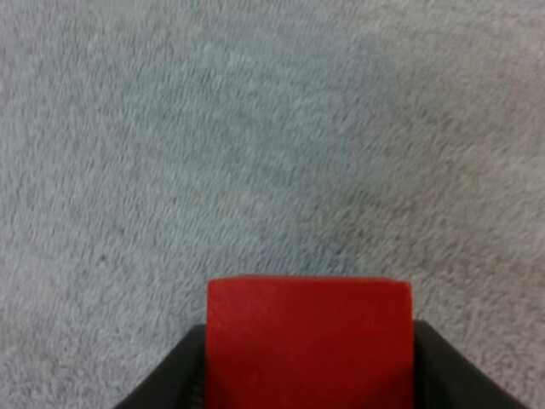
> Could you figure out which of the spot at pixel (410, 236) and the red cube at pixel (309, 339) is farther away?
spot at pixel (410, 236)
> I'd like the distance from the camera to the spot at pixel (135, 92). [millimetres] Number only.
256
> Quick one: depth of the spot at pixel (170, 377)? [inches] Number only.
3.3
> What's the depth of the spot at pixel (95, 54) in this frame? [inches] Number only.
10.3
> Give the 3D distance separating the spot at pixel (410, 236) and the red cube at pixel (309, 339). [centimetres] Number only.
14.3
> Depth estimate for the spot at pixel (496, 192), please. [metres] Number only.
0.226
